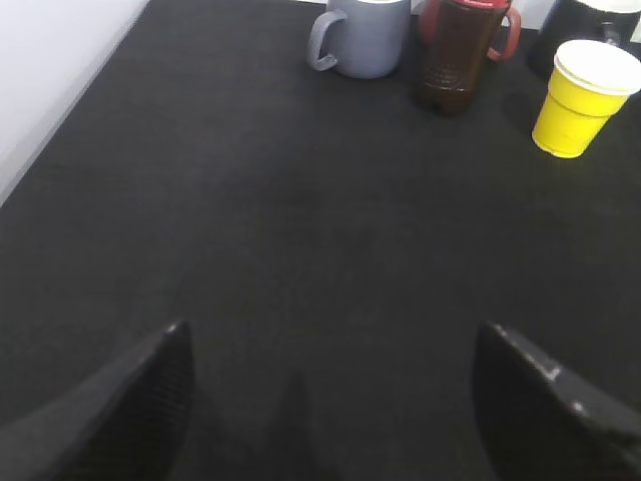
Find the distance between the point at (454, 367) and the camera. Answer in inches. 12.0
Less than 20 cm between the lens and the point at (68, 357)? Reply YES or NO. NO
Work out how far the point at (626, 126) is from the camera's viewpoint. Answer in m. 0.498
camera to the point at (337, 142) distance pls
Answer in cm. 44.3
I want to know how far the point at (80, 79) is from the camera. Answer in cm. 49.7
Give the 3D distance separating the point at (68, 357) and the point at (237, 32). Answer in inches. 15.9
